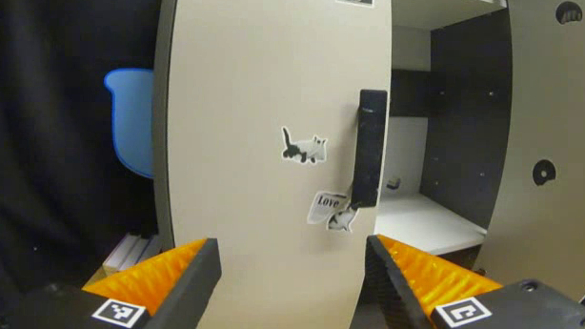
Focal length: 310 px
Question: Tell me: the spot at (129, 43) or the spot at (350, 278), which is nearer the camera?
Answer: the spot at (350, 278)

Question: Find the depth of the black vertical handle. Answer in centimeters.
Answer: 30.5cm

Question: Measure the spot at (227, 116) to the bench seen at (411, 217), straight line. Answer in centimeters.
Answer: I don't see the bench anywhere in the frame.

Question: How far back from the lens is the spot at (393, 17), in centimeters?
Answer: 50.9cm

